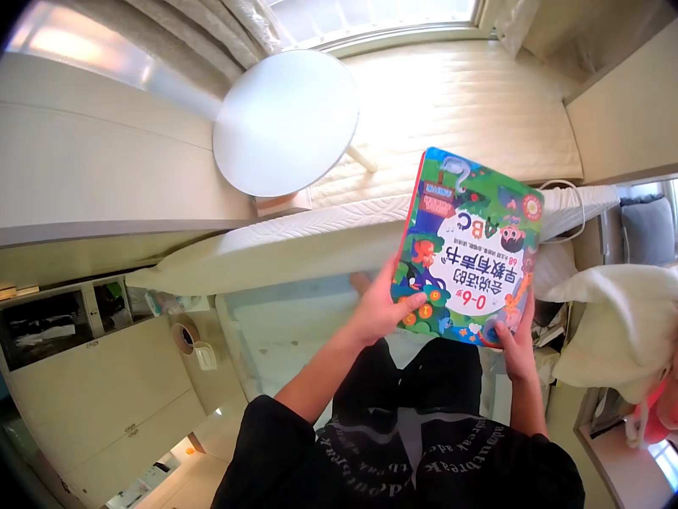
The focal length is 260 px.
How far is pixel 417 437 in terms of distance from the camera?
0.287 meters

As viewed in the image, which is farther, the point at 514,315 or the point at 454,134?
the point at 454,134

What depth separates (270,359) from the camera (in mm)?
1431

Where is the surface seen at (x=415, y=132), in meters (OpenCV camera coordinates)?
(0.239, -0.385, 0.740)

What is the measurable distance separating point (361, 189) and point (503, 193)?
496 millimetres

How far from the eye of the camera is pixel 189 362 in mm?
1882

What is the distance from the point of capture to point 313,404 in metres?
0.366

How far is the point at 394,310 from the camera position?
13.89 inches

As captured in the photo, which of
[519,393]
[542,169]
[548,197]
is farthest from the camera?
[542,169]

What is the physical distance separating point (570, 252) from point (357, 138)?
3.255 ft

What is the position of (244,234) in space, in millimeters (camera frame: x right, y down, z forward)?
(-233, -50, 620)

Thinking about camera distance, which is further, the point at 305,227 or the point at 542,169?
the point at 542,169

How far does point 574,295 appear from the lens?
65.5 centimetres

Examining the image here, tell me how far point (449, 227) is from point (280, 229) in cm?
37.5

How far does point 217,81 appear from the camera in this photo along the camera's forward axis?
579 millimetres

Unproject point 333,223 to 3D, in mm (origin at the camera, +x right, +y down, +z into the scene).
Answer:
(-11, -67, 565)

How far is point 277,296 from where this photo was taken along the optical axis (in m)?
1.351

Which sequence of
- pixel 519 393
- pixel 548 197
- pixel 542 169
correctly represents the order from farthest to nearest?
pixel 542 169 > pixel 548 197 > pixel 519 393

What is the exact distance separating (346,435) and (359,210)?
0.432 metres

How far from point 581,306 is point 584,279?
1.093ft

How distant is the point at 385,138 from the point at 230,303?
1.199 m

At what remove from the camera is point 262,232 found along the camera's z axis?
60.5 cm

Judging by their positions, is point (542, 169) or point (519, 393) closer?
point (519, 393)
